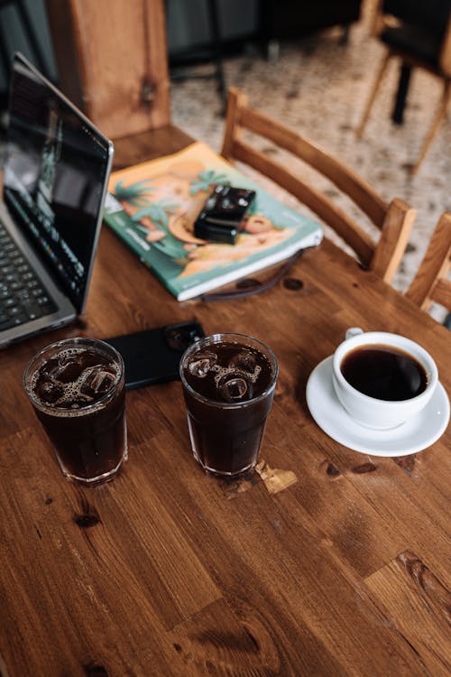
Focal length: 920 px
1. Give me the width of the white coffee cup at (372, 404), please. Give it in cm. Number only.
9.0
2. I need the actual distance from the white coffee cup at (372, 404) to the magazine at (176, 209), not the on-screen one. Give it in cm. Number only.
39.5
3. the glass of iced coffee at (81, 407) how wide
Give it in cm. Number only.
7.8
4. How big is the magazine at (176, 209) along its longest side, in cm? Number only.
24.9
5. How long is the glass of iced coffee at (81, 407), in cm? Number only.
12.9
6. Of the two, the white coffee cup at (372, 404) and the magazine at (176, 209), which one is farther back?
magazine
